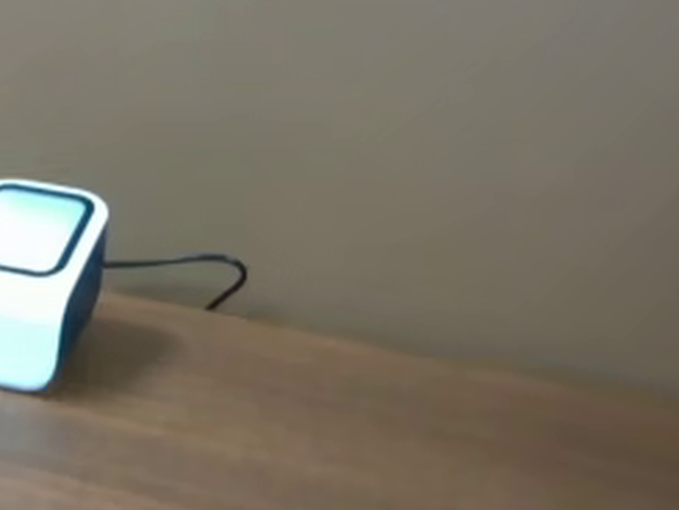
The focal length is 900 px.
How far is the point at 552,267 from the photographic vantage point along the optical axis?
644 millimetres

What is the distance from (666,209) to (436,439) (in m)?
0.220

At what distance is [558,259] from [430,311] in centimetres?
8.9

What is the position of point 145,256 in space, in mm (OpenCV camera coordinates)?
(-144, 1, 657)

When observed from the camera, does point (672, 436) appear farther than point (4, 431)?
Yes

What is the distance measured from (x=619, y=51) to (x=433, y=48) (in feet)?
0.355

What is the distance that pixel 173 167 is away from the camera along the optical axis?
63.6 centimetres

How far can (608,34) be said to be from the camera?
59.5 cm

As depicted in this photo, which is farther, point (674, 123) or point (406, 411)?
point (674, 123)

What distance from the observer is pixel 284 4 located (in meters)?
0.598

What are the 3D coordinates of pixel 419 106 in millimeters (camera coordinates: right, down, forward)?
(48, -95, 614)

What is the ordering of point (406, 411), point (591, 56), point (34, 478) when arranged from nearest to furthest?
point (34, 478) < point (406, 411) < point (591, 56)

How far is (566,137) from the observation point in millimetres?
616

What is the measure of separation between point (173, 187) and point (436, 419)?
9.61 inches

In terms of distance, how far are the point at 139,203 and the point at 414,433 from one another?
0.850 ft

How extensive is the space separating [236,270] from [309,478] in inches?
8.79

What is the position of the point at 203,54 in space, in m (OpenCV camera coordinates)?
(-0.093, -0.135, 0.610)

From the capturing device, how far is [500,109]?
2.008 ft

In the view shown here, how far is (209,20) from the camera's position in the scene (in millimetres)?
603

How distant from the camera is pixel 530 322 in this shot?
65.7 cm

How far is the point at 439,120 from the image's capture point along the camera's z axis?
0.616 m

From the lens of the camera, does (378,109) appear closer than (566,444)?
No

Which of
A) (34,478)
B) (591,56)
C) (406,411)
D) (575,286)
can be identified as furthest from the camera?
(575,286)
